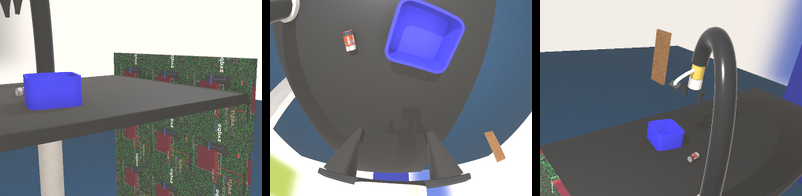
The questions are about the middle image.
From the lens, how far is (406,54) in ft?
0.863

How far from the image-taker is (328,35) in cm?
23.1

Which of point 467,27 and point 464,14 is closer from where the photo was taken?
point 464,14

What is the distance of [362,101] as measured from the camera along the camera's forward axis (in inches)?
14.94

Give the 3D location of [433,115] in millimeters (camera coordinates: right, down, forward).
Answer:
(127, 70, 441)

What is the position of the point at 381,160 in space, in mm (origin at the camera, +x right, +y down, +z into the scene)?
(-144, 455, 744)

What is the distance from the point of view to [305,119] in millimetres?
1730

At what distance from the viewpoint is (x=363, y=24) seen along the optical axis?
228mm

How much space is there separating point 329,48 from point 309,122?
2.334 metres

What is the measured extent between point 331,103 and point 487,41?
1.882ft

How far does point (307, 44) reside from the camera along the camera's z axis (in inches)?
9.21

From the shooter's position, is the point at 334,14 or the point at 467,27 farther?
the point at 467,27

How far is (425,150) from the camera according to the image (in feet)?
2.145

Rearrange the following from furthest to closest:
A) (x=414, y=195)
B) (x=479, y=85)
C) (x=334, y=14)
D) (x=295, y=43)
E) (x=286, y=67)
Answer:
(x=479, y=85) → (x=286, y=67) → (x=295, y=43) → (x=334, y=14) → (x=414, y=195)

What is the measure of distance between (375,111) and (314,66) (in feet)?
0.879

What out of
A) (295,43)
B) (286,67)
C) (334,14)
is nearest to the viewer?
(334,14)

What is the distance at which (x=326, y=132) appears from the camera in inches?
20.09

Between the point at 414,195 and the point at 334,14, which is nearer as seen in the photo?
the point at 414,195

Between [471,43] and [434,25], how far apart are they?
12.2 cm

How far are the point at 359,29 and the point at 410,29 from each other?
123 mm

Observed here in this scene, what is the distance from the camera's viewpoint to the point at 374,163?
2.620ft

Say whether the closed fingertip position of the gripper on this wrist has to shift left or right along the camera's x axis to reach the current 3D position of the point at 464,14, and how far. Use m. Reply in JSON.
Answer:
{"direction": "right", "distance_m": 0.169}

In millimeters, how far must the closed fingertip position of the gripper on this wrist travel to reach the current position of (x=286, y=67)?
462

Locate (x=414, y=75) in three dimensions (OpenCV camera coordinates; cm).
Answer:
(3.8, -6.6, 32.4)

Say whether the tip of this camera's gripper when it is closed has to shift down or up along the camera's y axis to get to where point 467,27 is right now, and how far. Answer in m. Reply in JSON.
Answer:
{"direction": "up", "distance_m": 0.222}

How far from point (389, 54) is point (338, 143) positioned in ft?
2.028

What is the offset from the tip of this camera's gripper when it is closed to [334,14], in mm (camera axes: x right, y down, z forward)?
(-156, -241, 81)
